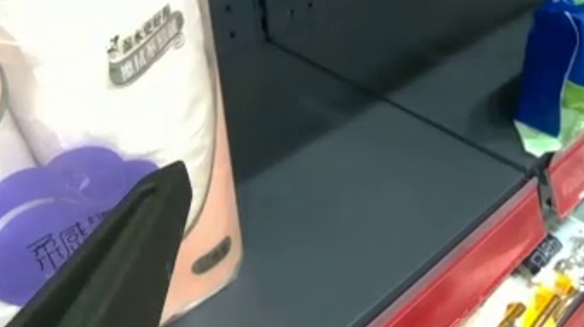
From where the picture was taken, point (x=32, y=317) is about 9 centimeters away.
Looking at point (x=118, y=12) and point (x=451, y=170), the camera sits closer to point (x=118, y=12).
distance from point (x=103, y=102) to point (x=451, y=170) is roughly 25 centimeters
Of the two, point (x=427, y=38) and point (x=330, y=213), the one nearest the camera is point (x=330, y=213).
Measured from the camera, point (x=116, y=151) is 24 centimeters away.
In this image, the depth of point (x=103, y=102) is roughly 22 centimeters.
